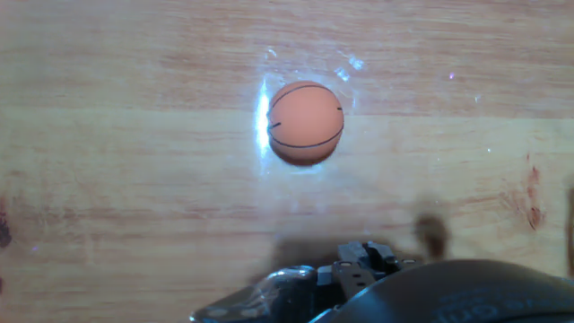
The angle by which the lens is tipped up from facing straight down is 4 degrees.
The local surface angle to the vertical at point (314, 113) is 76 degrees.
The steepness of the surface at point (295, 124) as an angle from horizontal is 26 degrees.
